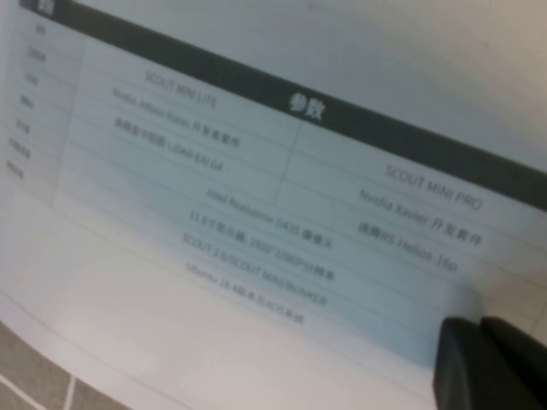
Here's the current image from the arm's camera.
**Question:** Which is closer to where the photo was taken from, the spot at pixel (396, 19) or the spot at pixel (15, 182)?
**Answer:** spot at pixel (396, 19)

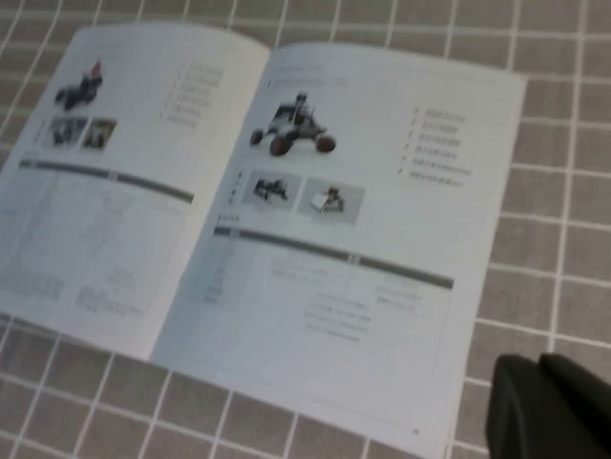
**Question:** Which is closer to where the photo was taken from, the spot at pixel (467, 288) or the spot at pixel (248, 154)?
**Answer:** spot at pixel (467, 288)

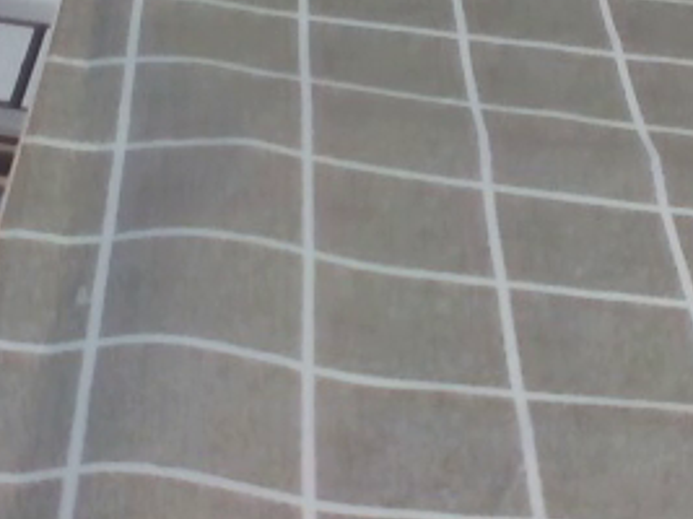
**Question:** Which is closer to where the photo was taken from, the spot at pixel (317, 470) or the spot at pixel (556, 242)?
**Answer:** spot at pixel (317, 470)

